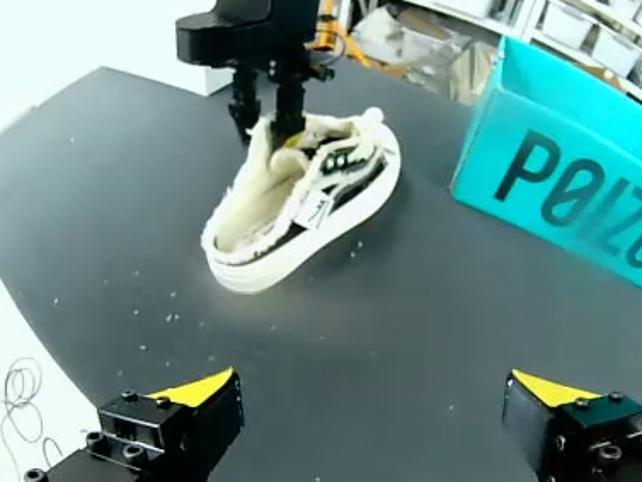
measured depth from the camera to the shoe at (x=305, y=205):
30.4cm
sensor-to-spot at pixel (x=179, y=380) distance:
26.1cm
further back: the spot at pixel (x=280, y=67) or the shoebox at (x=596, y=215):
The shoebox at (x=596, y=215)
